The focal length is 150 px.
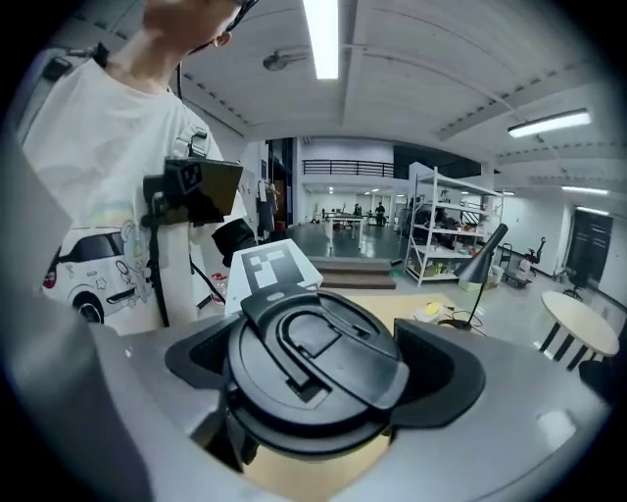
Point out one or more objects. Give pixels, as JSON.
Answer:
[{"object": "black flip-handle lid", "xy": [313, 352]}]

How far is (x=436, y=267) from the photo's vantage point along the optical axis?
2107 millimetres

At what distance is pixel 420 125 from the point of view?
1.78 meters

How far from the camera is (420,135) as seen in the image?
1.91 m

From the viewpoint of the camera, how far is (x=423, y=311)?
587mm

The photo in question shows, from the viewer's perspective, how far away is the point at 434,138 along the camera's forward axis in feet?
6.17

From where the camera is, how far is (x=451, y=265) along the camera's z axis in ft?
7.34
